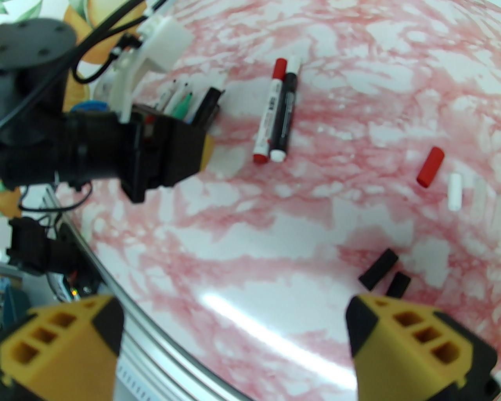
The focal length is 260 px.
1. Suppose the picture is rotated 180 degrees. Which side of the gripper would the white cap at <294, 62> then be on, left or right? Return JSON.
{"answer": "left"}
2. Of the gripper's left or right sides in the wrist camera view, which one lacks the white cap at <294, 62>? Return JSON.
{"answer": "left"}
